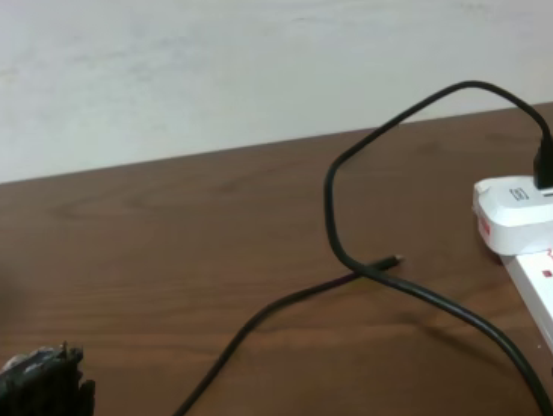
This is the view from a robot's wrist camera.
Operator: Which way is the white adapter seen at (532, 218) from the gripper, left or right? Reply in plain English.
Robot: Measured against the claw, the white adapter seen at (532, 218) lies right.
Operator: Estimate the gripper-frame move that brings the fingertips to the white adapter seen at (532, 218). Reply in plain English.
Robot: In the end effector's own frame, reaching the white adapter seen at (532, 218) takes a move of 141 mm to the right, 65 mm down and 214 mm forward.
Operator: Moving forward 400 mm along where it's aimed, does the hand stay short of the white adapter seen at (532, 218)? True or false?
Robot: False.
